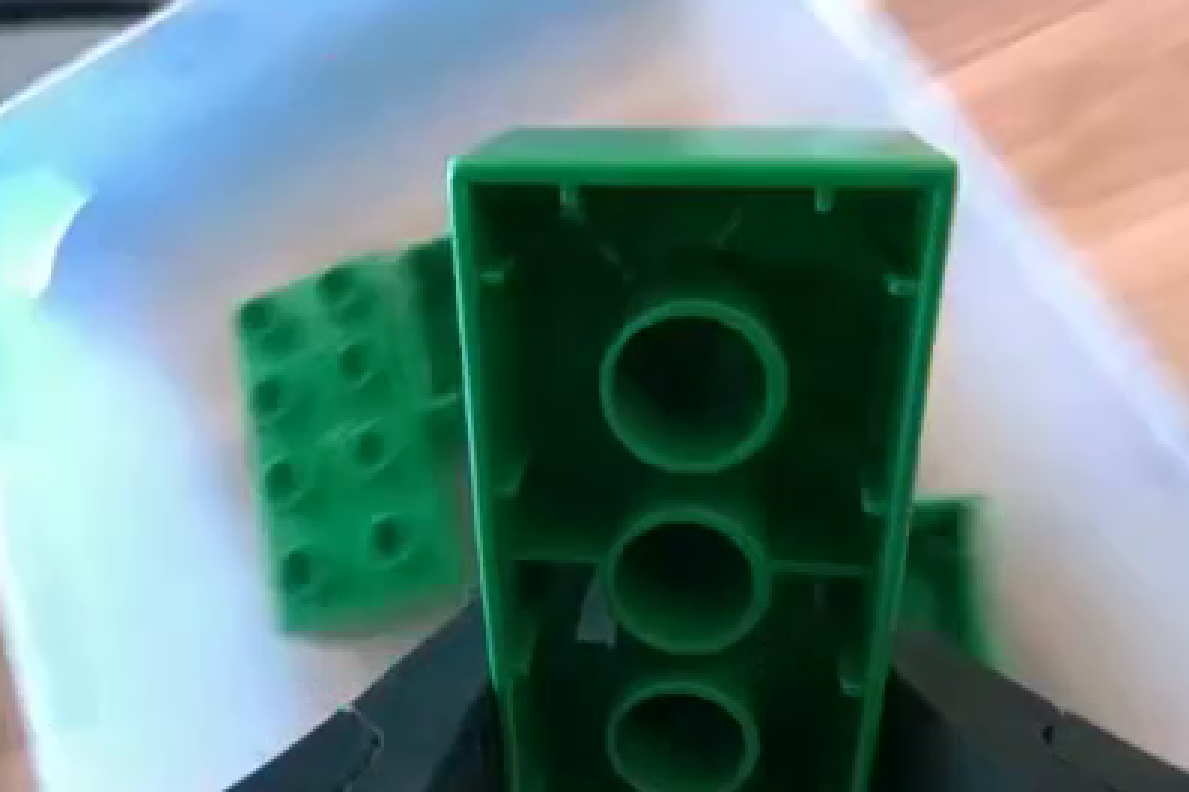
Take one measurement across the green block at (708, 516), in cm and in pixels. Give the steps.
Physical size ≈ 3.3 cm
Edges: (475, 516), (904, 516)
Size in the image = 904 − 475 = 429 px
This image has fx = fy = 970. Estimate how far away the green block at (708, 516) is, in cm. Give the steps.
Depth = focal length × physical size / size in the image = 970 × 3.3 / 429 = 7.5 cm
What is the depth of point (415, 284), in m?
0.176
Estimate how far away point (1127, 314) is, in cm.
16.6
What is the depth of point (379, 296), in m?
0.176
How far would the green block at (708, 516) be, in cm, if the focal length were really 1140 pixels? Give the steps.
Depth = focal length × physical size / size in the image = 1140 × 3.3 / 429 = 8.8 cm
